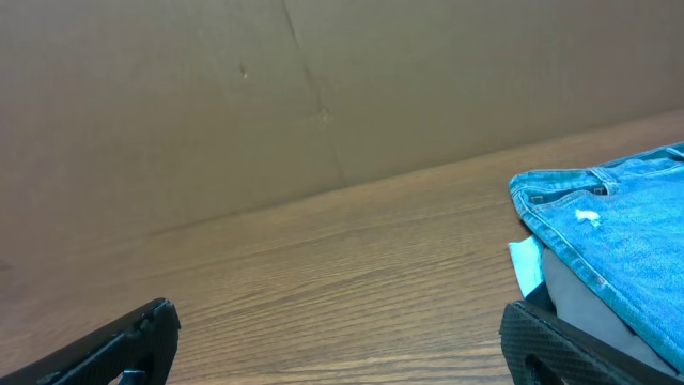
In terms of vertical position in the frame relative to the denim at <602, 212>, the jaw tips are further down.
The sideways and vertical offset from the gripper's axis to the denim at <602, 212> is 25.1 centimetres to the right and 8.4 centimetres down.
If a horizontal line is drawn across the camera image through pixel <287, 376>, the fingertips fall above it.
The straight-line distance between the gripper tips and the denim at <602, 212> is 34.5 centimetres.
